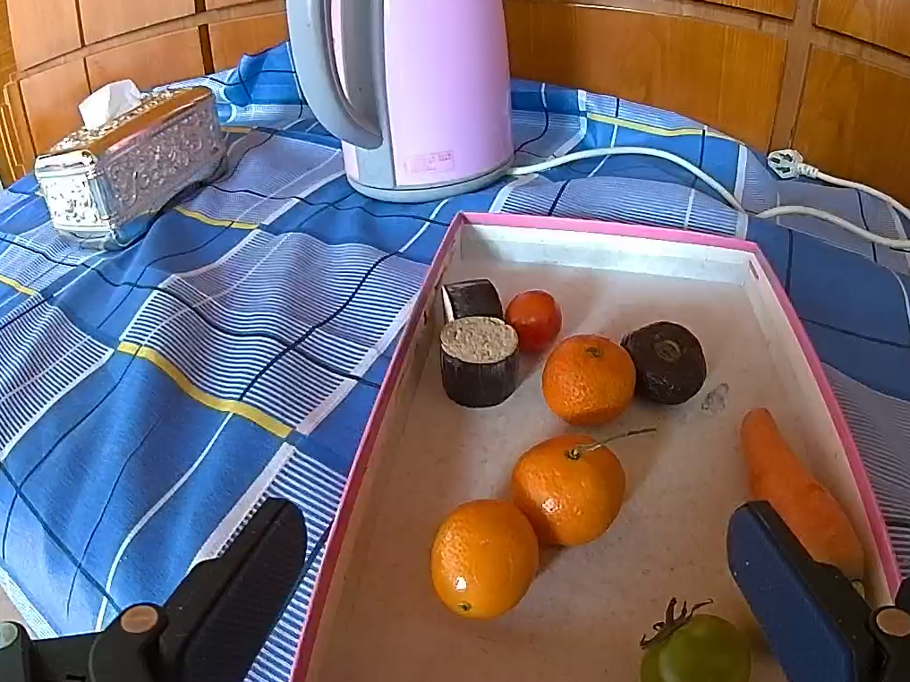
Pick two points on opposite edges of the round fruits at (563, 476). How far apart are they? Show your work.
Actual size ≈ 3.8 cm
Edge pixels: (540, 443), (602, 533)
Size in the image = √((602 − 540)² + (533 − 443)²) = 109 px
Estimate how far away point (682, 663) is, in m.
0.130
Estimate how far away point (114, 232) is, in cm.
37.1
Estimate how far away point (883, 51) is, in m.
0.398
